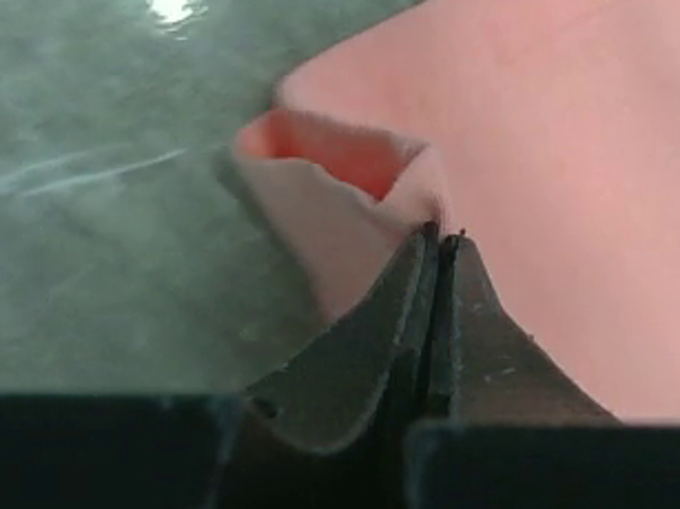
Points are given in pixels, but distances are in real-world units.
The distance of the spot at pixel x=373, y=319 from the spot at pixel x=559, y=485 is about 7.2 cm.
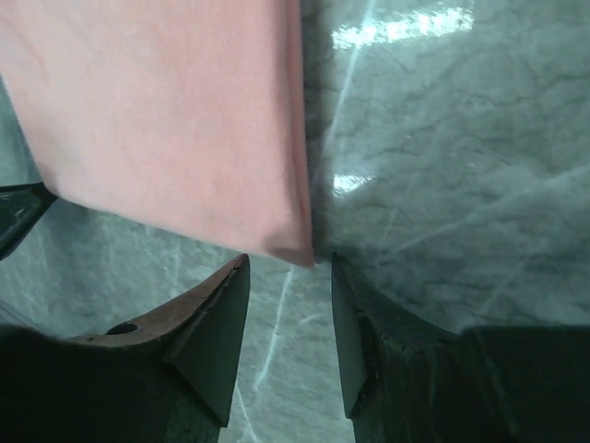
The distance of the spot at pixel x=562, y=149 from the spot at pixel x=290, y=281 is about 11.7 cm.
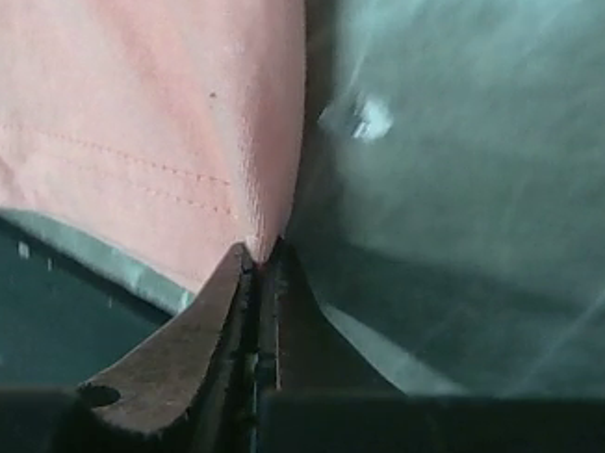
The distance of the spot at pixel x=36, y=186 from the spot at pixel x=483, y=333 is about 12.2 cm.
